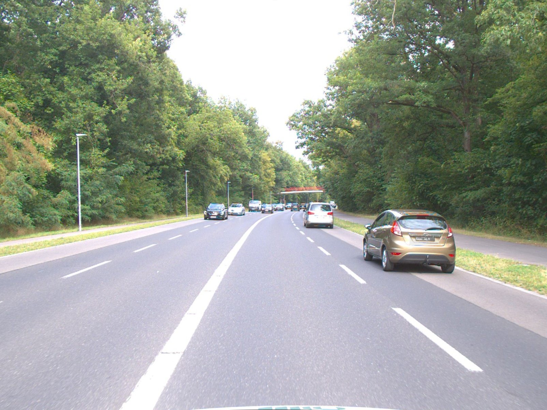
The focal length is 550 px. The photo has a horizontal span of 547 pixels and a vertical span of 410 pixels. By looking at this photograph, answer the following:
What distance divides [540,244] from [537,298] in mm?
12320

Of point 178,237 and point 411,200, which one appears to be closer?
point 178,237

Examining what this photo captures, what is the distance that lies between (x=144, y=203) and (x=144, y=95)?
42.3 feet

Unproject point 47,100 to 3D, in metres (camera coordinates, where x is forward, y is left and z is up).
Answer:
(38.78, 15.91, 7.04)

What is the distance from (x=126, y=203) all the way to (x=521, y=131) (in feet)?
108

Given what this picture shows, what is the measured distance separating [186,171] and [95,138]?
3802 cm

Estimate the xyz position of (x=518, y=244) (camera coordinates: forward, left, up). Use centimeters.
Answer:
(2103, -933, -143)

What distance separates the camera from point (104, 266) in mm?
12995

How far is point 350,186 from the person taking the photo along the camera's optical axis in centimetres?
7573

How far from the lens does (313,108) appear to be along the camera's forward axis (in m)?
73.5

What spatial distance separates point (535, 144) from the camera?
78.3ft

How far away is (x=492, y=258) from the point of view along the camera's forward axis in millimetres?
15642

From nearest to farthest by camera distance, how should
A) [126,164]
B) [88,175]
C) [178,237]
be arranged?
1. [178,237]
2. [88,175]
3. [126,164]

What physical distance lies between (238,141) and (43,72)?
1369 inches

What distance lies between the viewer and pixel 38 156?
1135 inches

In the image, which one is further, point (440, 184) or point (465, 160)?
point (440, 184)

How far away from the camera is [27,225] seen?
97.8 ft

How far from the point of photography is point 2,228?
24.9 metres

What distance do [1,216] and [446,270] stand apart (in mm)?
19590

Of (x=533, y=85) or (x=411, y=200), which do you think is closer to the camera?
(x=533, y=85)

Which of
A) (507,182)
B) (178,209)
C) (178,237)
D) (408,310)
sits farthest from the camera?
(178,209)

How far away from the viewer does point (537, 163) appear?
25513 millimetres

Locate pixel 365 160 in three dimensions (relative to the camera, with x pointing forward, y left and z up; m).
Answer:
(72.99, -12.12, 5.58)
